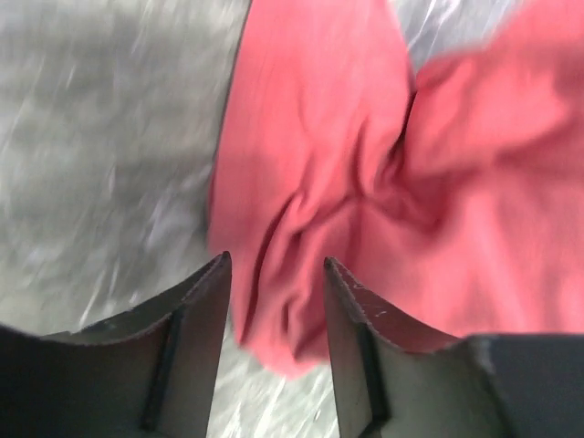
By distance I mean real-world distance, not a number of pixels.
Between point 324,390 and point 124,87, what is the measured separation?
0.296 meters

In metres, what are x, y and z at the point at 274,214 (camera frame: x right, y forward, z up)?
(-0.009, 0.197, 0.004)

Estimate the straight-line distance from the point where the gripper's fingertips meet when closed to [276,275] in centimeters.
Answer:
5.9

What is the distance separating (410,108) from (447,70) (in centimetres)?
3.3

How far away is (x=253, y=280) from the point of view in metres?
0.203

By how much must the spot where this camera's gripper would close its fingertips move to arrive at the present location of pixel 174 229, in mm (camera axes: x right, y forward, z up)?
(-46, 11, 14)

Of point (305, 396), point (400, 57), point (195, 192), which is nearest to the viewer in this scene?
point (195, 192)

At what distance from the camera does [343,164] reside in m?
0.223

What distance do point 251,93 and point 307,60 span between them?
3.9 cm

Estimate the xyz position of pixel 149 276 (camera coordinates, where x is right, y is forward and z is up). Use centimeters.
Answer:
(-6.3, 15.9, -2.4)

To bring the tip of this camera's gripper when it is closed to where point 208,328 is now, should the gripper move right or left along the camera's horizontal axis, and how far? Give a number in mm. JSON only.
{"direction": "left", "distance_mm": 19}

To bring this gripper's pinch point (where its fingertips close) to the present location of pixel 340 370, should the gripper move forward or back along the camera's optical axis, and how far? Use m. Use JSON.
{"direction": "back", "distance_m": 0.056}

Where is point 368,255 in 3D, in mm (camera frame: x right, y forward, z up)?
(47, 215, -20)

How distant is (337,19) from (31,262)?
17.5cm

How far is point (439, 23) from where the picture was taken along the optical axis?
9.68 inches

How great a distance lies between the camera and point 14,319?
12.8cm

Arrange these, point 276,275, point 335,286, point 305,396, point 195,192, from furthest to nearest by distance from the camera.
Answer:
point 305,396, point 276,275, point 195,192, point 335,286

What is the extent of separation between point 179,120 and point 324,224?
0.340ft

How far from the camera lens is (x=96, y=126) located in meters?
0.124

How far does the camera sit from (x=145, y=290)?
0.528ft

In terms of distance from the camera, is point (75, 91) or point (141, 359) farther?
point (75, 91)

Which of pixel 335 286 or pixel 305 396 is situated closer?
pixel 335 286

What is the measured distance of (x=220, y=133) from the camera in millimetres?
159

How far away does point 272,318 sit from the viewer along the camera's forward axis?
20.8cm

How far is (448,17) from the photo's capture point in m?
0.251

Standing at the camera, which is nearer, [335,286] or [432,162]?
[335,286]

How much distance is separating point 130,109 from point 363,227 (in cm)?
14.6
